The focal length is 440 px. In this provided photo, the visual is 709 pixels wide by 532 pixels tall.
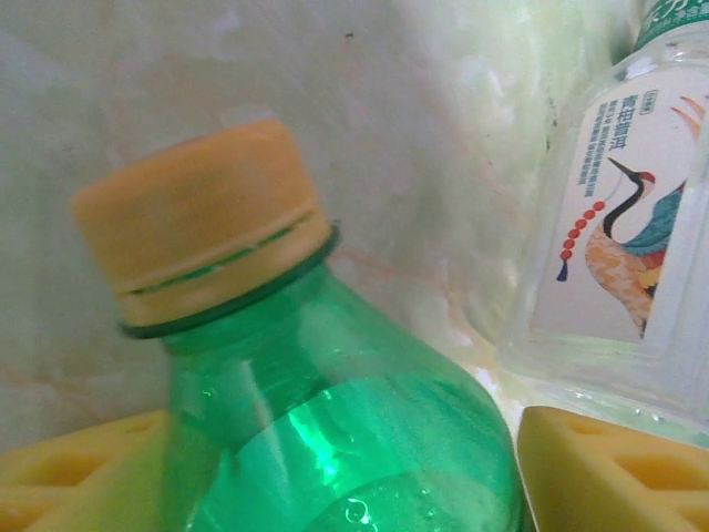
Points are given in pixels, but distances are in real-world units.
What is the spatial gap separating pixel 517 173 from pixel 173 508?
0.126 m

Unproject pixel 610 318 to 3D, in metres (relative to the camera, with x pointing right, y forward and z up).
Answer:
(0.058, 0.098, -0.012)

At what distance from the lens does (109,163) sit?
0.079 meters

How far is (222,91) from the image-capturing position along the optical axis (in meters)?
0.088

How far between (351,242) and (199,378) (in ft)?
0.152

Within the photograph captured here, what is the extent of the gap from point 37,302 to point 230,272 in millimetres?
33

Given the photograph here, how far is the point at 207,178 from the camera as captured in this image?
0.259 ft

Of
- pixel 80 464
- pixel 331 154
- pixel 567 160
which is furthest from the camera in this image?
pixel 567 160

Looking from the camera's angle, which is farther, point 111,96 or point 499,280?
point 499,280

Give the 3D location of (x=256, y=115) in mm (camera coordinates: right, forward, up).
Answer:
(-21, 92, 32)

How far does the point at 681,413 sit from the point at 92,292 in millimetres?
122

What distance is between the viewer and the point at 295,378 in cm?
8.8

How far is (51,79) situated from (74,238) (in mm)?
27

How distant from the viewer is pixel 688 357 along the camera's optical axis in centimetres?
8.8

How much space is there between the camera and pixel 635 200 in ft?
0.351

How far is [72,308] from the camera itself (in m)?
0.079

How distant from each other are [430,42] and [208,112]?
0.203 feet

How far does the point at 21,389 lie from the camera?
0.076m

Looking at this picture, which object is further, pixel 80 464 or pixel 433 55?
pixel 433 55

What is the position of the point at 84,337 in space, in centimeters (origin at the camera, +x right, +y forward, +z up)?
(-5.0, 8.0, -1.3)

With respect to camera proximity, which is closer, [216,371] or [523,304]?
[216,371]

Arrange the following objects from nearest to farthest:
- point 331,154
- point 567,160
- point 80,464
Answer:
point 80,464, point 331,154, point 567,160

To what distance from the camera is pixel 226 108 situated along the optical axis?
0.089m
